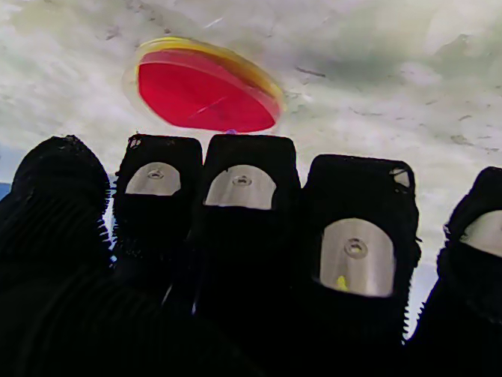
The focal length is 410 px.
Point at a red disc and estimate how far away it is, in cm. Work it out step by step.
Pixel: (200, 99)
Endpoints: (137, 81), (274, 101)
Size in the image = sqrt((274 - 137)**2 + (101 - 81)**2) = 138 px
True size ~ 7.4 cm
Depth = focal length * true size / size in the image = 410 * 7.4 / 138 = 22.0 cm
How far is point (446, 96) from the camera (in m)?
0.172
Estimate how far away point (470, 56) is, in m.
0.148
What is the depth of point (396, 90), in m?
0.177
